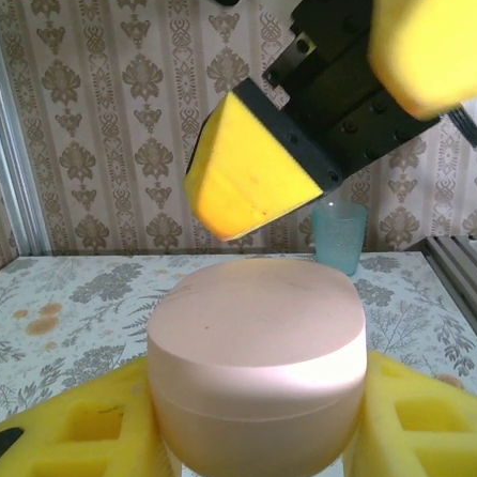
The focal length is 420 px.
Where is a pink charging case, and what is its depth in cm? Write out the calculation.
Pixel: (258, 340)
Endpoints: (149, 372), (365, 367)
Size in pixels = sqrt((365 - 149)^2 + (372 - 367)^2) = 216 px
True size: about 3.5 cm
Depth = focal length * true size / size in pixels = 420 * 3.5 / 216 = 6.8 cm
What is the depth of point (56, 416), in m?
0.065
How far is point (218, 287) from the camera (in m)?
0.082
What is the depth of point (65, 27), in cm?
65.7
